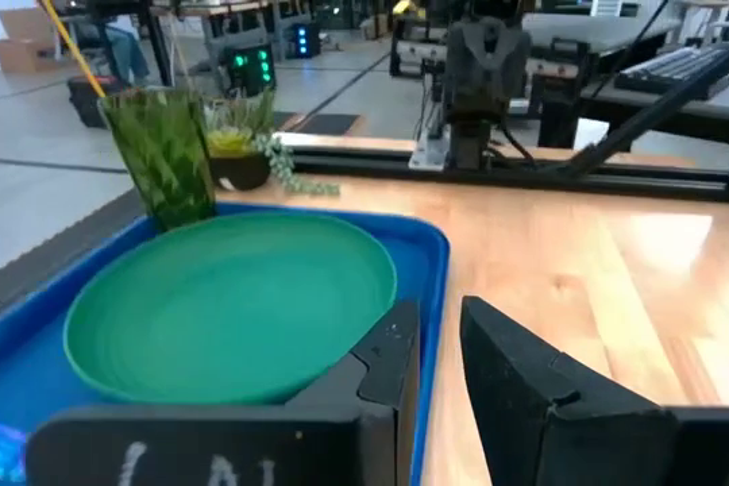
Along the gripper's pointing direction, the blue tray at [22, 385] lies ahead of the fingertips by 16.4 centimetres.
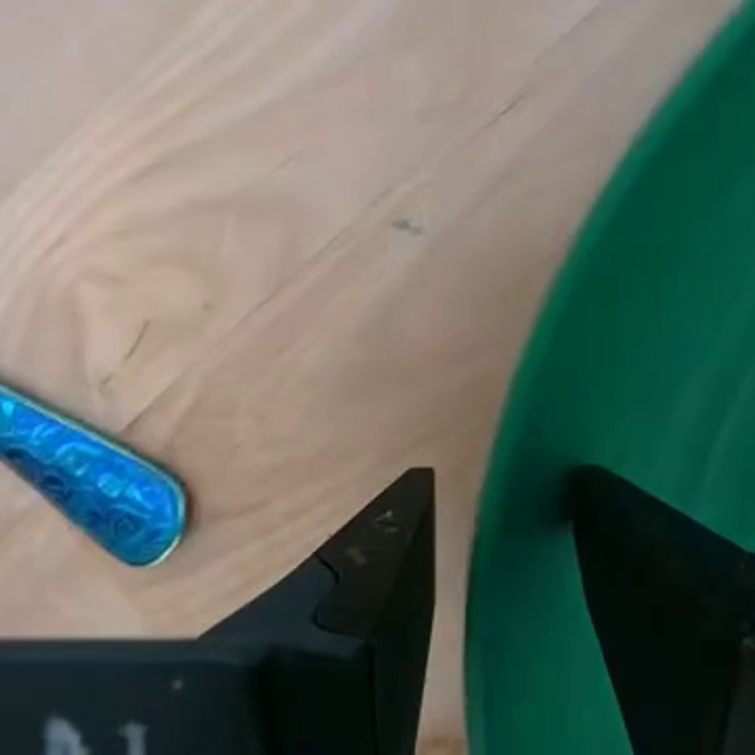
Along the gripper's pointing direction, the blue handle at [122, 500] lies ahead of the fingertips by 1.7 centimetres.
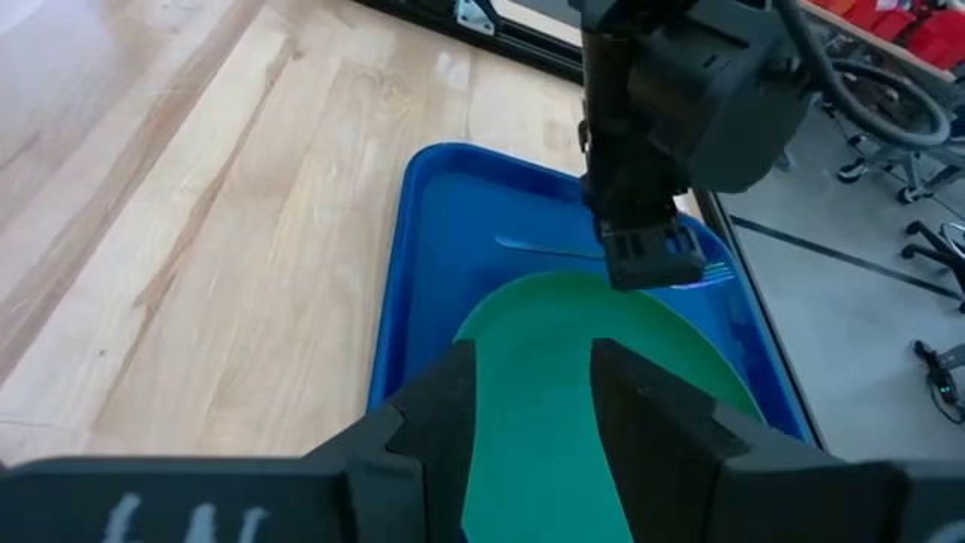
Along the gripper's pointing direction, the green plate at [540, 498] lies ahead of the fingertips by 14.1 centimetres.
